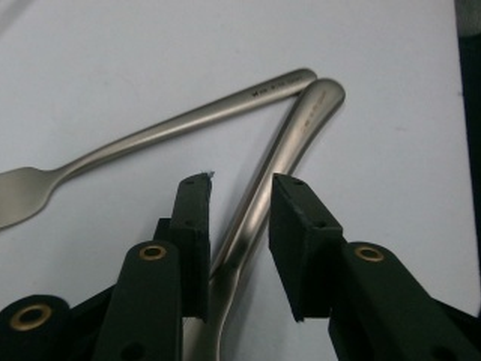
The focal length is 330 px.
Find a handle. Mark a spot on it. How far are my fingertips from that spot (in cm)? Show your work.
Where the fingertips would meet: pixel (239, 202), depth ~ 11.4 cm
Handle: pixel (287, 84), depth ~ 16.0 cm
Ahead = object depth - fingertip depth = 16.0 - 11.4 = 4.6 cm
Right of the fingertips ~ 2.8 cm
Down from the fingertips ~ -5.4 cm
Distance = sqrt(ahead**2 + right**2 + down**2) = sqrt(4.6**2 + 2.8**2 + (-5.4)**2) = 7.6 cm
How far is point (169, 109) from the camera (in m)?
0.15
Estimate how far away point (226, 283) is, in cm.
11.8
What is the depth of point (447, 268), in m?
0.13
